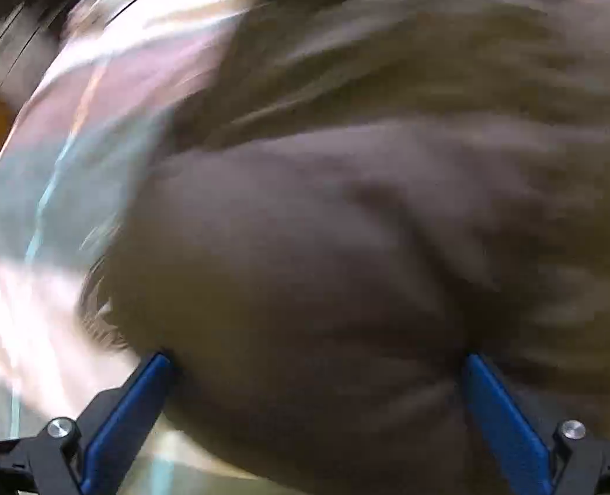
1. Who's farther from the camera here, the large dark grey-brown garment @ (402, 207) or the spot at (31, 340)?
spot at (31, 340)
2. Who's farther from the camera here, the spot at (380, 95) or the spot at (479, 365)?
spot at (380, 95)
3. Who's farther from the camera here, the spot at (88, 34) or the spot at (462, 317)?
spot at (88, 34)
